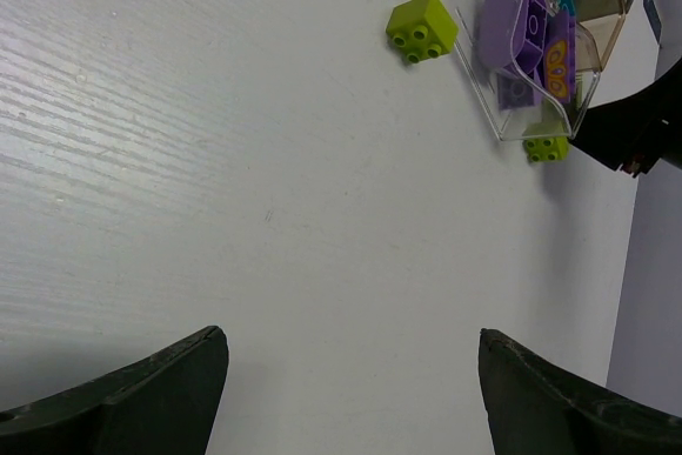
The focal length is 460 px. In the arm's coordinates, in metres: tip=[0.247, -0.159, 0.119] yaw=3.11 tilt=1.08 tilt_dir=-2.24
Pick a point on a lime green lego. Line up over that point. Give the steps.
Lime green lego: pixel (421, 29)
Going straight down, the gripper lands at: (191, 306)
Gap right in the picture ≈ 0.133 m
Gap up in the picture ≈ 0.159 m
Picture right, in the arm's axes = (cos(yaw), sin(yaw)) = (cos(3.11), sin(3.11)) = (-1.000, 0.032)
Picture up, in the arm's axes = (-sin(yaw), cos(yaw)) = (-0.032, -1.000)
Move = gap right × picture right + gap up × picture up = 0.133 × (-1.000, 0.032) + 0.159 × (-0.032, -1.000) = (-0.138, -0.155) m
Goal = tip + move = (0.247, -0.159) + (-0.138, -0.155) = (0.109, -0.314) m
Length of the move = √((-0.138)² + (-0.155)²) = 0.208 m
Already lined up (within 0.02 m)? 0.208 ≥ 0.02, so no
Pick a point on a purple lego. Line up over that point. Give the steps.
Purple lego: pixel (560, 67)
Going straight down, the gripper lands at: (191, 306)
Gap right in the picture ≈ 0.278 m
Gap up in the picture ≈ 0.169 m
Picture right, in the arm's axes = (cos(yaw), sin(yaw)) = (cos(3.11), sin(3.11)) = (-1.000, 0.032)
Picture up, in the arm's axes = (-sin(yaw), cos(yaw)) = (-0.032, -1.000)
Move = gap right × picture right + gap up × picture up = 0.278 × (-1.000, 0.032) + 0.169 × (-0.032, -1.000) = (-0.283, -0.160) m
Goal = tip + move = (0.247, -0.159) + (-0.283, -0.160) = (-0.036, -0.319) m
Length of the move = √((-0.283)² + (-0.160)²) = 0.325 m
Already lined up (within 0.02 m)? 0.325 ≥ 0.02, so no
